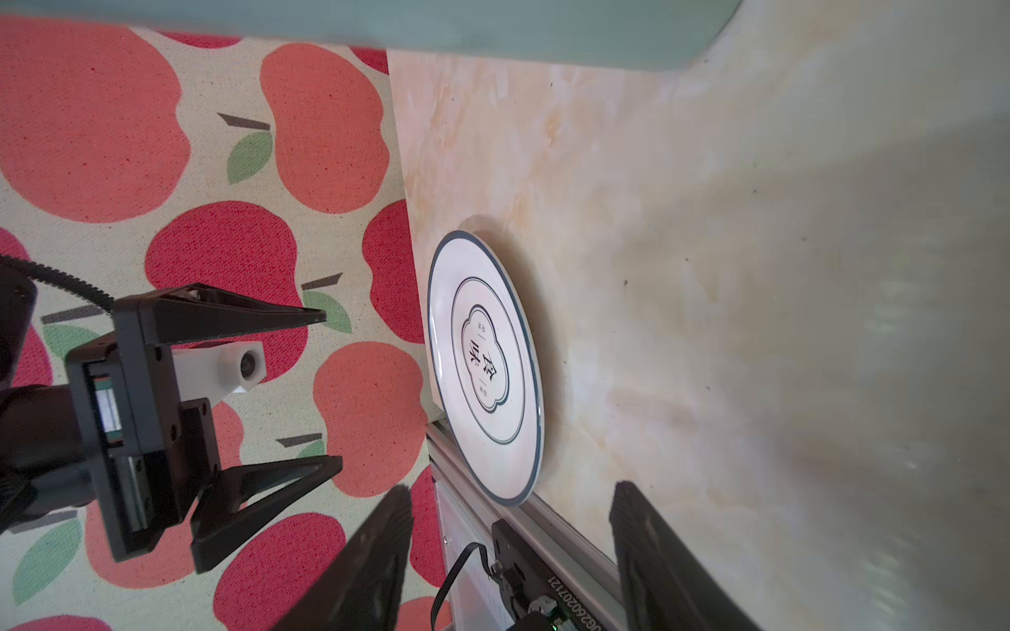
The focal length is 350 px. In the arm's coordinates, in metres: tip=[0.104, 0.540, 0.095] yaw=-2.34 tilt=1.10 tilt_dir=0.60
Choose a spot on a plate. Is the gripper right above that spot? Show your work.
Plate: at (478, 329)
Spot straight below the gripper: (690, 420)
Error right in the image ≈ -0.164 m
Error up in the image ≈ -0.019 m (measured parallel to the ground, though from here the point appears above the landing spot)
Image right, in the arm's axes = (cos(yaw), sin(yaw)) = (cos(-2.34), sin(-2.34)) = (-0.696, -0.718)
Image up, in the arm's axes = (-sin(yaw), cos(yaw)) = (0.718, -0.696)
Move = error right × image right + error up × image up = -0.164 × (-0.696, -0.718) + (-0.019) × (0.718, -0.696) = (0.101, 0.131) m
Goal = tip + move = (0.104, 0.540) + (0.101, 0.131) = (0.205, 0.671) m
Distance to move = √(0.101² + 0.131²) = 0.165 m
Lined up (within 0.02 m)? 0.165 ≥ 0.02, so no
